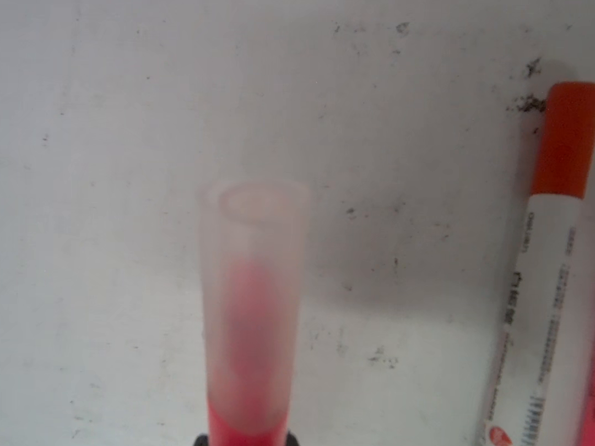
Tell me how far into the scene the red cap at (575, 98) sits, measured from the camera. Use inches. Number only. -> 5.1
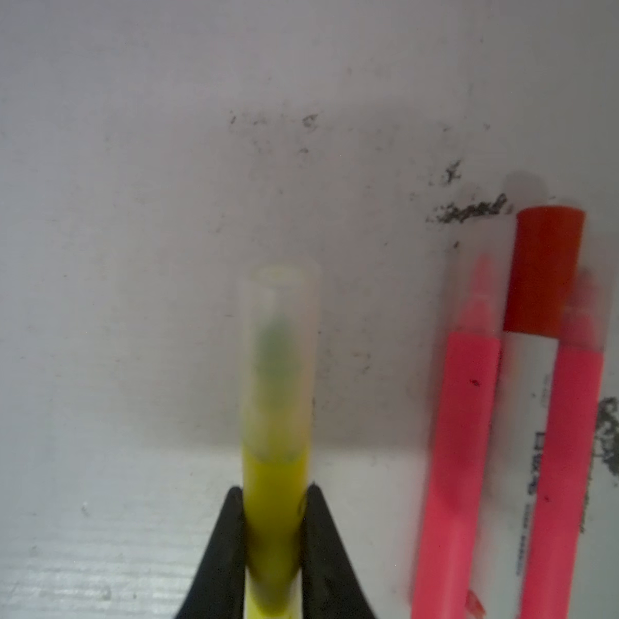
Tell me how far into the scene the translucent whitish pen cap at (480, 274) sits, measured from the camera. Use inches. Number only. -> 4.5
